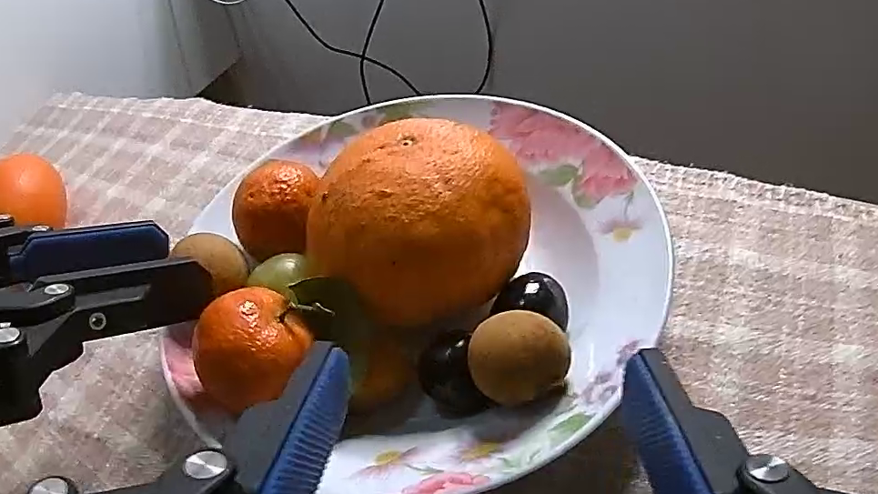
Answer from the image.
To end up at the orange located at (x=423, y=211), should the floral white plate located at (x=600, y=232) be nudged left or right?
left

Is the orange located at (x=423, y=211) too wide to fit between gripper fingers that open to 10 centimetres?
No

